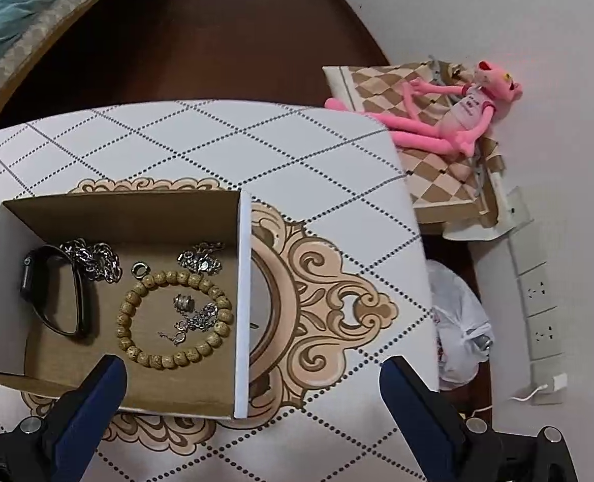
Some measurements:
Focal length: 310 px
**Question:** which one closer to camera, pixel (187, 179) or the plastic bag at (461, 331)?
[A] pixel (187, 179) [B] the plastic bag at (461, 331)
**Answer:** [A] pixel (187, 179)

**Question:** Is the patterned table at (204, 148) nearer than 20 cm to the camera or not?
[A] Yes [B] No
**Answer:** [B] No

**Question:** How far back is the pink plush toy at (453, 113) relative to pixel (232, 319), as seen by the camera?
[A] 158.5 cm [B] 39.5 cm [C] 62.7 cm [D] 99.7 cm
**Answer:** [B] 39.5 cm

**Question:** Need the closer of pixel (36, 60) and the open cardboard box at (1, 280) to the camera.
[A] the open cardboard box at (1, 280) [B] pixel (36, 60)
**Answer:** [A] the open cardboard box at (1, 280)

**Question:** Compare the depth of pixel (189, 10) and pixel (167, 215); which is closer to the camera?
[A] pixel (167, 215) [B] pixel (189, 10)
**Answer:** [A] pixel (167, 215)

